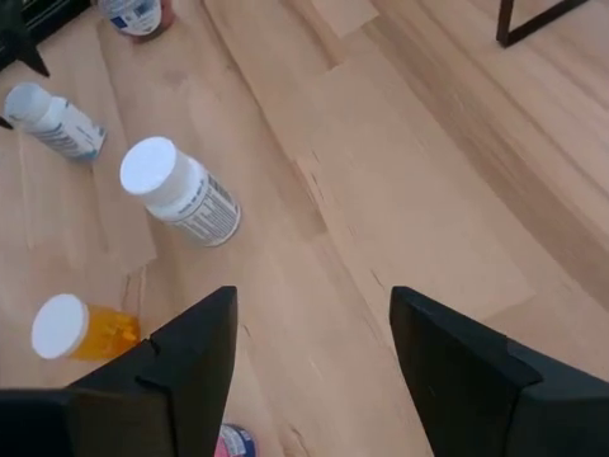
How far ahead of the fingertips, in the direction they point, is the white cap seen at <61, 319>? 14.9 cm forward.
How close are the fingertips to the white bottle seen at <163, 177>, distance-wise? Approximately 18.2 cm.
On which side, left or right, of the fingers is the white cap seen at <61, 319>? The answer is left.
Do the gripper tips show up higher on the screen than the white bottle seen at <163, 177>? No.
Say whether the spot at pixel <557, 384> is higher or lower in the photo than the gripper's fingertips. In the photo, the spot at pixel <557, 384> appears lower than the gripper's fingertips.
